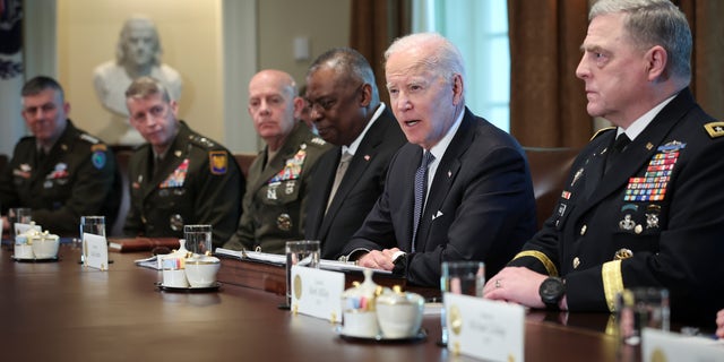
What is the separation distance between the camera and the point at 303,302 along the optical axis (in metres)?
2.26

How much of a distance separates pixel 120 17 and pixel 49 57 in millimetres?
668

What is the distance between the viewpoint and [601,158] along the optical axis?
2699 mm

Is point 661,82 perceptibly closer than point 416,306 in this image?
No

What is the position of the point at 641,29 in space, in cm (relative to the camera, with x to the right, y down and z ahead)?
(69, -37, 257)

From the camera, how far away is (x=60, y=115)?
608cm

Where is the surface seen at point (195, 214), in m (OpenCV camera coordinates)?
(-0.82, 0.16, 5.12)

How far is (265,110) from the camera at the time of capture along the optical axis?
487 centimetres

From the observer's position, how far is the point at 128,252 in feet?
13.1

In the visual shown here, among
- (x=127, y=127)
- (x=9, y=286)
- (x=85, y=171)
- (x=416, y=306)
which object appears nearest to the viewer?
(x=416, y=306)

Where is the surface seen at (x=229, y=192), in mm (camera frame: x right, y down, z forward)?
(-648, 58, 5105)

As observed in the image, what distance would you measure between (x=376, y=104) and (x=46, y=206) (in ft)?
8.36

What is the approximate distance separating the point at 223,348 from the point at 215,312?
473 millimetres

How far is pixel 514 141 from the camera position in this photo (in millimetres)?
3195

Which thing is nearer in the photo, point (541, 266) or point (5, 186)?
point (541, 266)

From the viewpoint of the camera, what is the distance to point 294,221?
14.8ft

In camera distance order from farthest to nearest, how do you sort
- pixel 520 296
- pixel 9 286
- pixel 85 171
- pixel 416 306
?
pixel 85 171, pixel 9 286, pixel 520 296, pixel 416 306

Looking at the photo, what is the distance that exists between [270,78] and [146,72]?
9.31 feet

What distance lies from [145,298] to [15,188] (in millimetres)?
3832

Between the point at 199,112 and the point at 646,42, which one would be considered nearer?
the point at 646,42

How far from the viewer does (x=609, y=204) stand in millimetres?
2537

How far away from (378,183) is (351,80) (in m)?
0.44

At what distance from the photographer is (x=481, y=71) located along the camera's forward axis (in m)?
6.05
